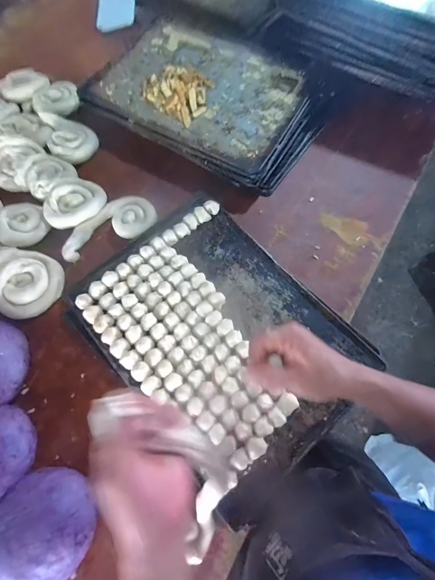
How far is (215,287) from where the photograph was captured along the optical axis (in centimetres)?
52.8

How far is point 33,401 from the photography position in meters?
0.479

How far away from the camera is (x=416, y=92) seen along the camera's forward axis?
2.190 feet

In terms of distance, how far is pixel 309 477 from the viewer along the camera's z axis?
446 mm

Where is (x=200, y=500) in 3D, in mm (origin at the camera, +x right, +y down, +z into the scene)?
(-24, 289, 408)

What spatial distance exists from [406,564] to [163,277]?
444mm

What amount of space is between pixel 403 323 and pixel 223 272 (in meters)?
1.121

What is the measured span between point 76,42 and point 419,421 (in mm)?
1168

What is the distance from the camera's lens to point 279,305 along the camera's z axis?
51.9 centimetres

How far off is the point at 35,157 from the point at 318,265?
24.70 inches

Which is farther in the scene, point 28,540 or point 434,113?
point 434,113

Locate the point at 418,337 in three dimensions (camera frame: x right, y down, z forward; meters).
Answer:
(0.864, 0.205, 1.275)

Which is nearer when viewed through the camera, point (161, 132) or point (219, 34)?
point (161, 132)

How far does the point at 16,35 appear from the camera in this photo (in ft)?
2.776

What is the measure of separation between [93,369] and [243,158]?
48.0 cm

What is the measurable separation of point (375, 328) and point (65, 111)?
1.359m

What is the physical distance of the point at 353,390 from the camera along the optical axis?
12.20 inches

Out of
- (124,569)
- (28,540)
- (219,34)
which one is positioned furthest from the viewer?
(219,34)

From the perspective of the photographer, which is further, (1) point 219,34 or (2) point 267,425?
(1) point 219,34

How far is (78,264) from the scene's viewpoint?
56.8 centimetres

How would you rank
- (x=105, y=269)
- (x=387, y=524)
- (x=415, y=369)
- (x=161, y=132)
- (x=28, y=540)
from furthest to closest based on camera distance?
(x=415, y=369), (x=161, y=132), (x=105, y=269), (x=28, y=540), (x=387, y=524)

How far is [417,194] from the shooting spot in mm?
1454

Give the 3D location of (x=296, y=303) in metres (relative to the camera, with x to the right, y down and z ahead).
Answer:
(0.137, 0.023, 0.517)
